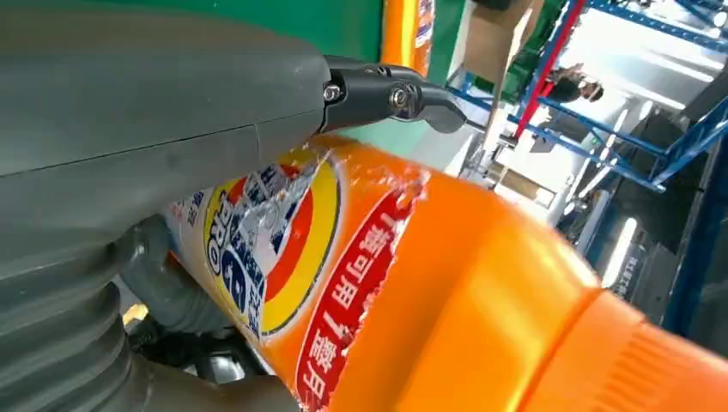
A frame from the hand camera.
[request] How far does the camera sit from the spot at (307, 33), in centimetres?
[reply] I'd estimate 40.8 cm.
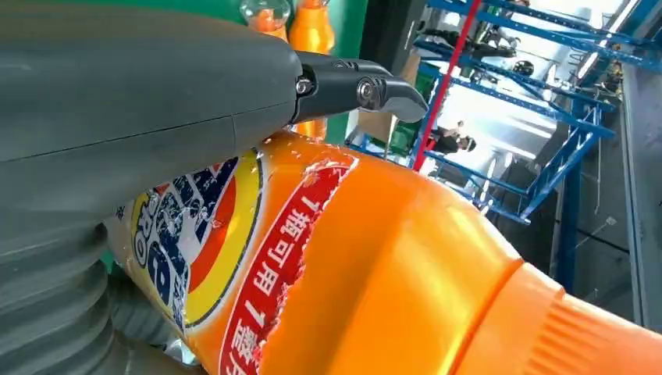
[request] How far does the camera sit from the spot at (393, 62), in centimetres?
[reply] I'd estimate 81.9 cm.
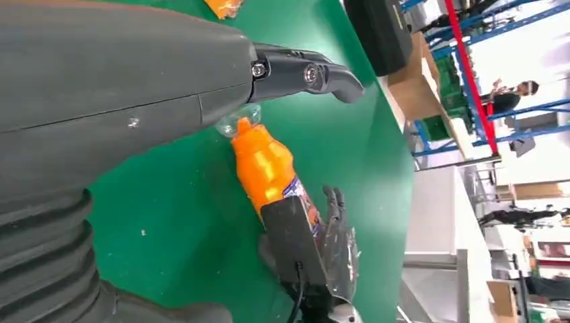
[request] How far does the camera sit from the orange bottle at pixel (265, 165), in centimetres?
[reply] I'd estimate 34.0 cm.
